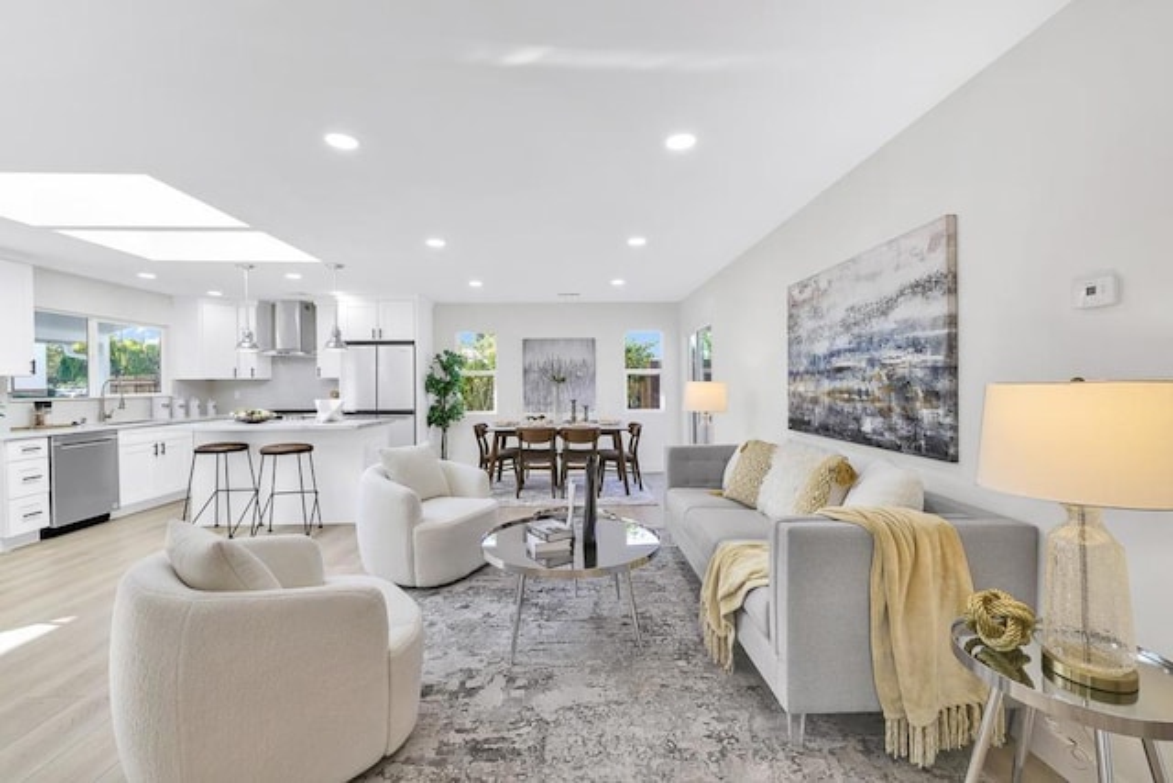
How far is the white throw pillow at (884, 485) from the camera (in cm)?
223.6
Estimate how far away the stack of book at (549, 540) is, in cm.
259.6
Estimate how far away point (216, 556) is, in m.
1.62
